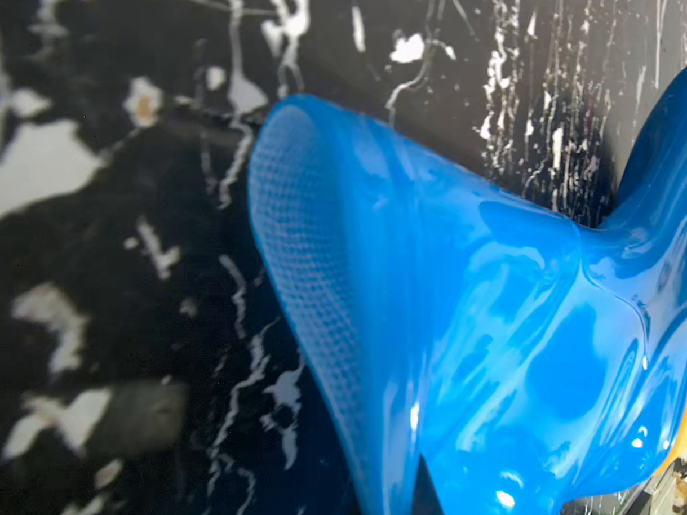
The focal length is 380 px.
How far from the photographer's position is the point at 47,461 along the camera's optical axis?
7.7 cm

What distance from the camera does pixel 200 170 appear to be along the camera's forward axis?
0.09 metres

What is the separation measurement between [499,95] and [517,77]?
15 mm

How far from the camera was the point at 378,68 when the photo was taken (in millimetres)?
111

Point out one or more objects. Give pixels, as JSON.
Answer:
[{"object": "boot", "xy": [510, 309]}]

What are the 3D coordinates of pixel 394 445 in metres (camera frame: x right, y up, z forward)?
(0.010, -0.032, 0.068)

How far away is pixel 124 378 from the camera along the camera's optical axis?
8.3cm

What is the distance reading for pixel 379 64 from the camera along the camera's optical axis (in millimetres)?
111

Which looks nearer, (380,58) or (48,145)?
(48,145)

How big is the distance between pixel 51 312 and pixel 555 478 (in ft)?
0.59

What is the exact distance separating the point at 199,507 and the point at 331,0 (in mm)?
122

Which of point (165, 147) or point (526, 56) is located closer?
point (165, 147)

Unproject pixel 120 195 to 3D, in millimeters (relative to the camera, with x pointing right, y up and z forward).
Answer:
(-42, 11, 79)

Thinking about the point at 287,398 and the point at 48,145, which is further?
the point at 287,398

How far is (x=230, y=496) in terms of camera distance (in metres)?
0.10

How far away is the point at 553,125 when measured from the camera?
0.18 meters

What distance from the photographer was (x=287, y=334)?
0.10m

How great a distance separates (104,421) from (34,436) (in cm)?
1.0
